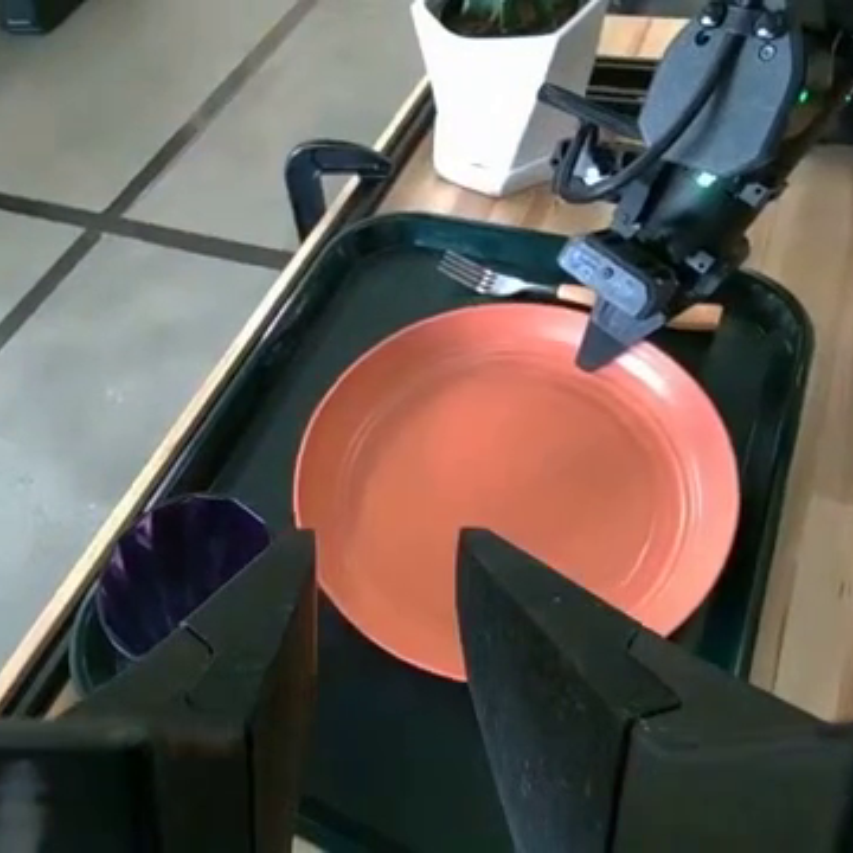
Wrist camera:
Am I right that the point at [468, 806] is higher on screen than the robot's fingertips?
No.

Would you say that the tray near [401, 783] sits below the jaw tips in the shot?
Yes.

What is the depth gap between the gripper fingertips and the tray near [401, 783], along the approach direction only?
0.213 m from the fingertips.

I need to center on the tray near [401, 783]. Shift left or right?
Right, no doubt.

